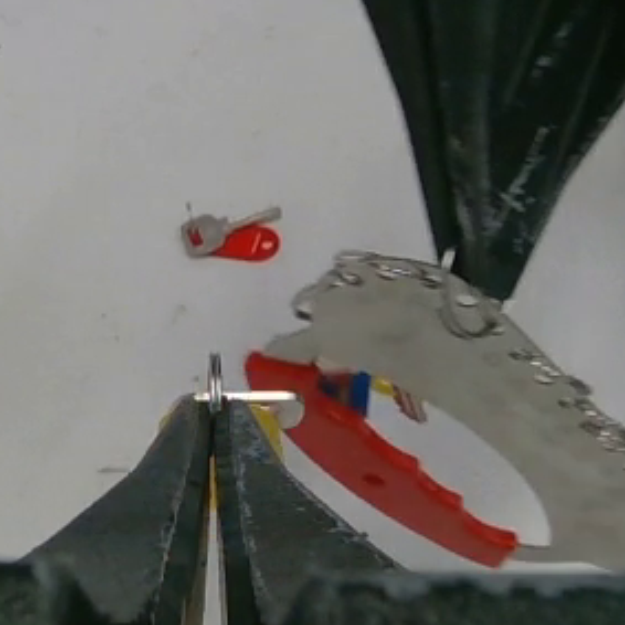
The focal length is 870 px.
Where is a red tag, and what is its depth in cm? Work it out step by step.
Position in the image: (248, 244)
Opposite edges: (224, 244), (279, 244)
Apparent span = 279 − 224 = 55 px
Actual span ≈ 2.8 cm
Distance from the camera = focal length × actual span ÷ apparent span = 870 × 2.8 ÷ 55 = 44.3 cm
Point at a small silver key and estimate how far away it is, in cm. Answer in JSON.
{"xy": [204, 232], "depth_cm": 45.0}
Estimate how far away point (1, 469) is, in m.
0.39
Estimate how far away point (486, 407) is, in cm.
19.6
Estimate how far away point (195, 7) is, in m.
0.57
